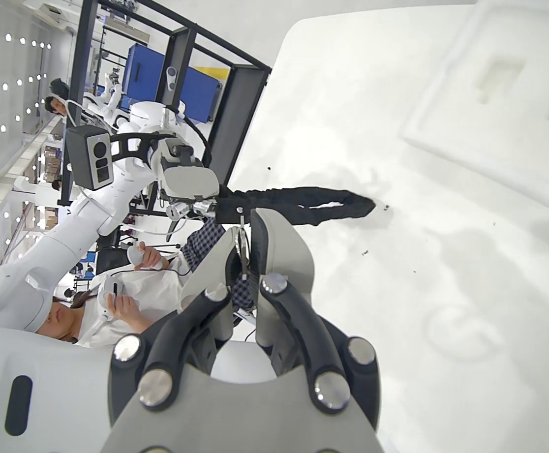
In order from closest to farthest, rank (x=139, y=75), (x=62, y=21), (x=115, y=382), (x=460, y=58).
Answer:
(x=115, y=382) → (x=460, y=58) → (x=139, y=75) → (x=62, y=21)

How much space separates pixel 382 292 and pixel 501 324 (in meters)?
0.148

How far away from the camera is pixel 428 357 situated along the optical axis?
333 mm

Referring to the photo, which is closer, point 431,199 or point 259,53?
point 431,199

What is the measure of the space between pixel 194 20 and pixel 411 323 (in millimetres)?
3877

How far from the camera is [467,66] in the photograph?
29.6cm

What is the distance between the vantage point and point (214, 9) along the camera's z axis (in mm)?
2378

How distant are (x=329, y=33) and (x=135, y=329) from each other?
97.5 centimetres

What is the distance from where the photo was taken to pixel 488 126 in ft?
0.918

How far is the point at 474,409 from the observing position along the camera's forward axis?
0.286 meters

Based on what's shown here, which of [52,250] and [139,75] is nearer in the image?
[52,250]

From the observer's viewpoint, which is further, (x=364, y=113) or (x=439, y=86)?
(x=364, y=113)

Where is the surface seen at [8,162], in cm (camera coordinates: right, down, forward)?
(-524.3, -128.2, 391.8)

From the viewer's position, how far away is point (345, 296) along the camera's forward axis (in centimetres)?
43.6

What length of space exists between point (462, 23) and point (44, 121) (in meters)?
6.586

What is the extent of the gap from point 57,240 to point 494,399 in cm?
70.6

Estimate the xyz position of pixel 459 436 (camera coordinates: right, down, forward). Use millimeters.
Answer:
(242, 272, 292)

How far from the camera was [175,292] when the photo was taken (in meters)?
0.855

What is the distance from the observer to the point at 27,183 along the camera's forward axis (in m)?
3.962

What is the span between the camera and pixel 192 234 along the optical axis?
94.5 centimetres

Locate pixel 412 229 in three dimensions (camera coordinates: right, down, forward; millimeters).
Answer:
(205, 6, 366)

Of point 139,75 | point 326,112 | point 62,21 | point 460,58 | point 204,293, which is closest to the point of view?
point 204,293

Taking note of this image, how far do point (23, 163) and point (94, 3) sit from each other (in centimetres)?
549.1
